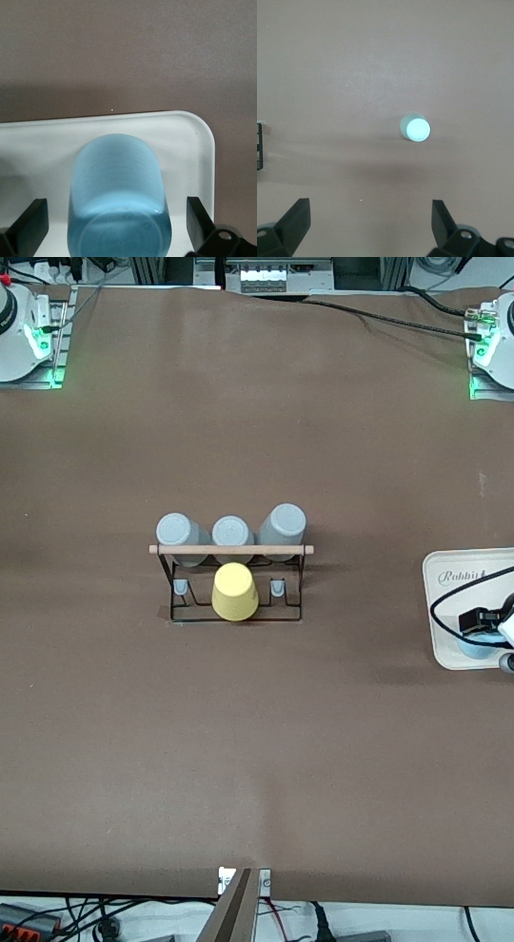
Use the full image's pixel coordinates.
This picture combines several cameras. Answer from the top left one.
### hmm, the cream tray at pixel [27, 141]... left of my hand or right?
I'm going with left.

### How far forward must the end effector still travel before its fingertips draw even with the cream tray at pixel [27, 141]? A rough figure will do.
Close to 3 centimeters.

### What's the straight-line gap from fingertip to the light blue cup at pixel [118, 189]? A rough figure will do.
Estimated at 5 centimeters.

